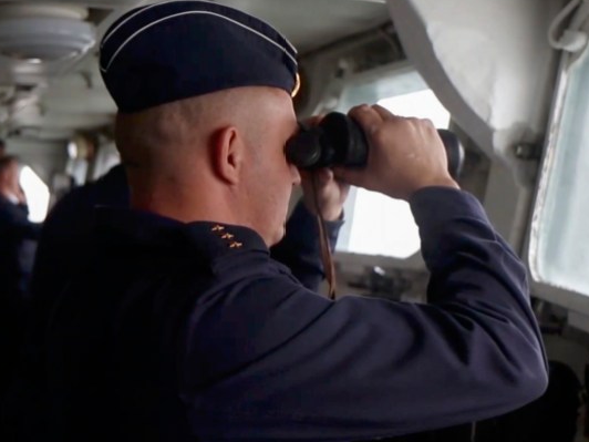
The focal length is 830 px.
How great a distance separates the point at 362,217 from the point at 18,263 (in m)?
1.76

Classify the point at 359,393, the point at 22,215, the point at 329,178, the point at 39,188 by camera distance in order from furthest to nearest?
the point at 39,188
the point at 22,215
the point at 329,178
the point at 359,393

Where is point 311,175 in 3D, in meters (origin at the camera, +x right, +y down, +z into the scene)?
(0.02, -0.06, 1.15)

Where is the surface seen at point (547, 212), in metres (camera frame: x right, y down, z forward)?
(0.54, -0.02, 1.78)

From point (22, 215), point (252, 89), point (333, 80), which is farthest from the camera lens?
point (22, 215)

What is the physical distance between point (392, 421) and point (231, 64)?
0.43m

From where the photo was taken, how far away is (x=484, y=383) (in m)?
0.85

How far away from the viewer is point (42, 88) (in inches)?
162

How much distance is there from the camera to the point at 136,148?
3.24ft

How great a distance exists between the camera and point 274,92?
3.27ft

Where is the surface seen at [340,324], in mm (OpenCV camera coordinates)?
(47, 104, 847)

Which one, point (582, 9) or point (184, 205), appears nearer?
point (184, 205)

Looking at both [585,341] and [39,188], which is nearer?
[585,341]

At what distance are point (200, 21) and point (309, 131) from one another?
18 cm

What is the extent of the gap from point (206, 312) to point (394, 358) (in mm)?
195

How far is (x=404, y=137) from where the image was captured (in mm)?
1010

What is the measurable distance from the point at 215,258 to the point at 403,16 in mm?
1097

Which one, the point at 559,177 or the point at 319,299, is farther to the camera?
the point at 559,177

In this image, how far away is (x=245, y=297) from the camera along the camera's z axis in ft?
2.80

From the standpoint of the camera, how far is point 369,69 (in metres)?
2.75

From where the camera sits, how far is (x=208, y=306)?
0.85 m

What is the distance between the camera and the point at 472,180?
216 cm

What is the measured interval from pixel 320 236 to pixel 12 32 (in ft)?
4.77
